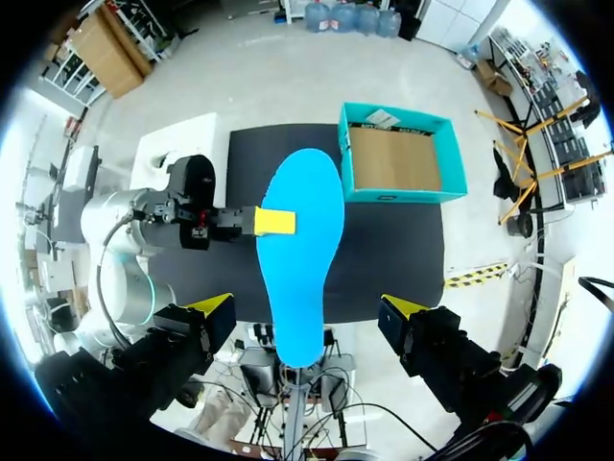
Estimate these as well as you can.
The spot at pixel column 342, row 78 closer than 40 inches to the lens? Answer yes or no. No.
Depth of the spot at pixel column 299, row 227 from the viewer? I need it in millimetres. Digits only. 207
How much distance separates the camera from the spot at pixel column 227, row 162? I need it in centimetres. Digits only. 68.1
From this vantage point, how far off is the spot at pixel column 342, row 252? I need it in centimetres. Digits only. 65.0
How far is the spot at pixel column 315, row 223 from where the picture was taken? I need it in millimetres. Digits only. 207
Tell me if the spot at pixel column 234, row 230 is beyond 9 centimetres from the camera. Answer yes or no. Yes.
